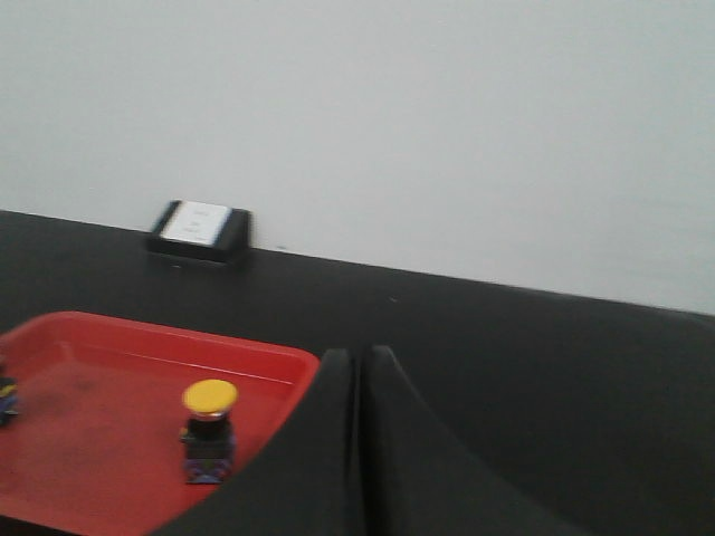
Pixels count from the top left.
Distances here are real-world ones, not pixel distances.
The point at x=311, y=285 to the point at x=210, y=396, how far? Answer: about 41.6cm
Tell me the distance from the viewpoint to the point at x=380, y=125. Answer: about 85.3cm
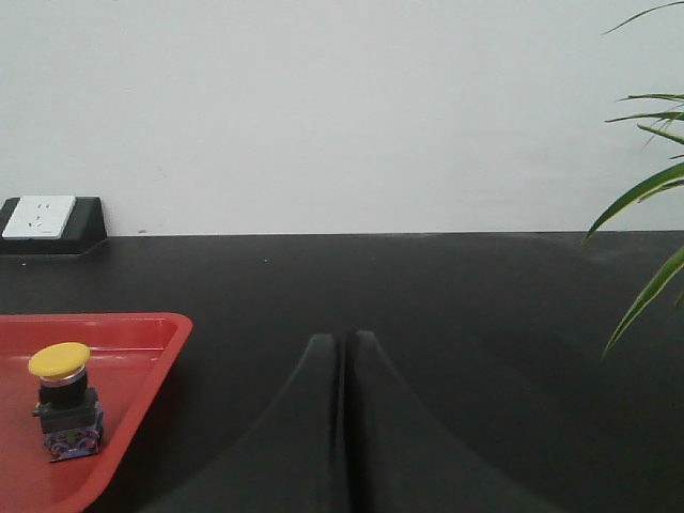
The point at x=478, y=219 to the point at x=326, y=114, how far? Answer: about 30.7cm
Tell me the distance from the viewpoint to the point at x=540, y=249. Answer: about 80.2cm
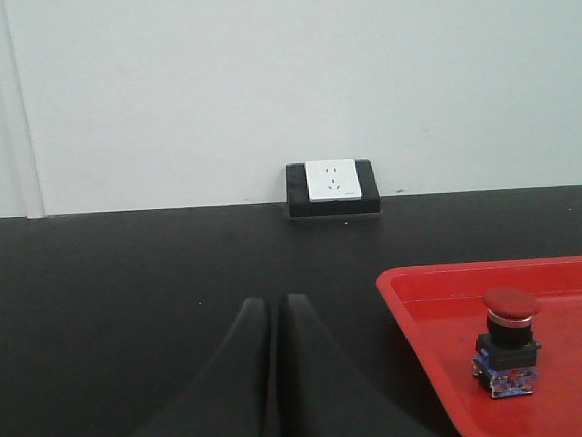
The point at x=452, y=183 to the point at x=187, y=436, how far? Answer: about 89.0cm
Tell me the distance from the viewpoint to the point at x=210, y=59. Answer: about 79.8cm
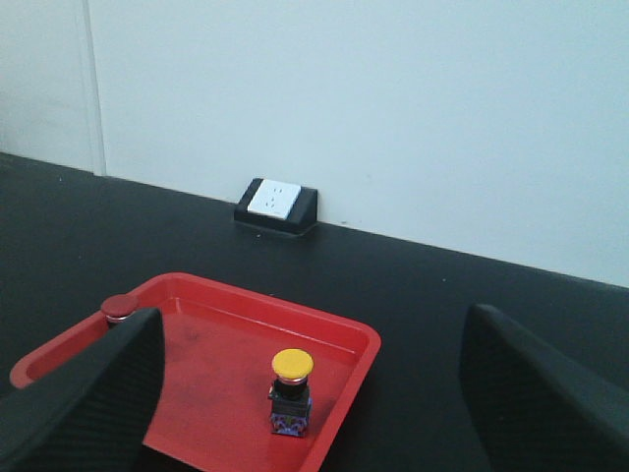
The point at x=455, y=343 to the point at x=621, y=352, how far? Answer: about 21.8cm
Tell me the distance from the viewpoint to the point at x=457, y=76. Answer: about 80.5cm
